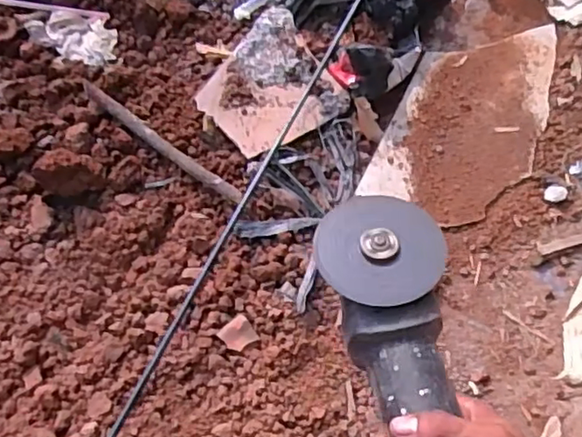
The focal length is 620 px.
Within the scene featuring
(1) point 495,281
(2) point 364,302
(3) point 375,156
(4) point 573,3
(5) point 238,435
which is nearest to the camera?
(2) point 364,302

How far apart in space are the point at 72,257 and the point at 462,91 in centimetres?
53.5

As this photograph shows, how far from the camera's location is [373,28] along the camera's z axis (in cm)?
83.8

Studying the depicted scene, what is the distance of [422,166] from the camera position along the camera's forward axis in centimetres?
76.0

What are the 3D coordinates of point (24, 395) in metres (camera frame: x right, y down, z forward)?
(-0.270, 0.178, 0.633)

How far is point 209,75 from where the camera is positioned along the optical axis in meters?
0.835

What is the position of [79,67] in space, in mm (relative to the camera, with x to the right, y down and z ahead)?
(-288, -205, 832)

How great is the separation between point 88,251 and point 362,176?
1.097ft

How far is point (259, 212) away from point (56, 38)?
1.306 feet

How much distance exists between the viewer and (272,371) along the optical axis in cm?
63.7

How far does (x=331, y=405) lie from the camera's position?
0.624 meters

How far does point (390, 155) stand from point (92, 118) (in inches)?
14.90

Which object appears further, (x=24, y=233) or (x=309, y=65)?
(x=309, y=65)

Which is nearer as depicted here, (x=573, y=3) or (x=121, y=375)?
(x=121, y=375)

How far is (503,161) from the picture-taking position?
762 millimetres

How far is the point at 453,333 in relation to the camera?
66.6cm

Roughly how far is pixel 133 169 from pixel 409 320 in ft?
1.454

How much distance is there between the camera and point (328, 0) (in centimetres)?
84.5

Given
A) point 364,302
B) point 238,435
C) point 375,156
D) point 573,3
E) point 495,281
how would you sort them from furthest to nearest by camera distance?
point 573,3
point 375,156
point 495,281
point 238,435
point 364,302

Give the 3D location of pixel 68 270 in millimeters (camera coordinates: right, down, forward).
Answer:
(-252, 58, 703)

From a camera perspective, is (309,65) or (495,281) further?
(309,65)

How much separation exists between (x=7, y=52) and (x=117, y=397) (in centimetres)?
48.2

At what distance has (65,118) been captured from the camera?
2.547 feet
